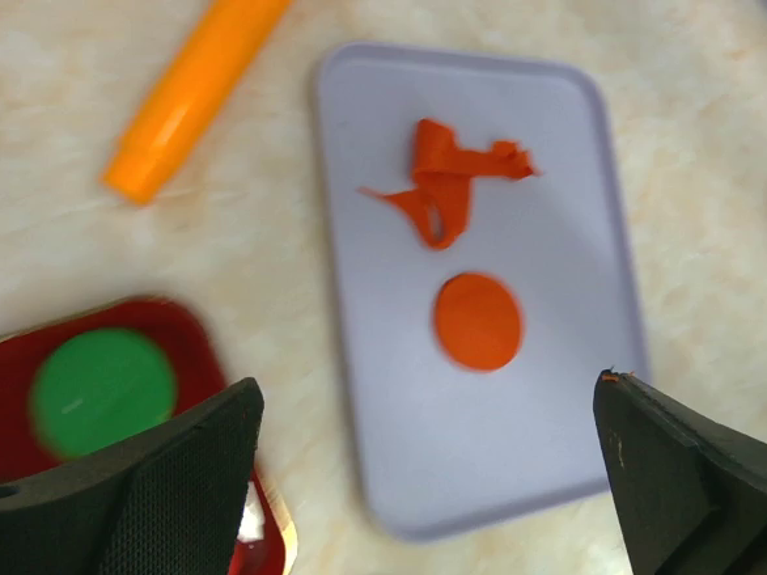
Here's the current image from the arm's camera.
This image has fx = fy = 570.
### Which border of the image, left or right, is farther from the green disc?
right

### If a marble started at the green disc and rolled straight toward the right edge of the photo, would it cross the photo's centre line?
yes

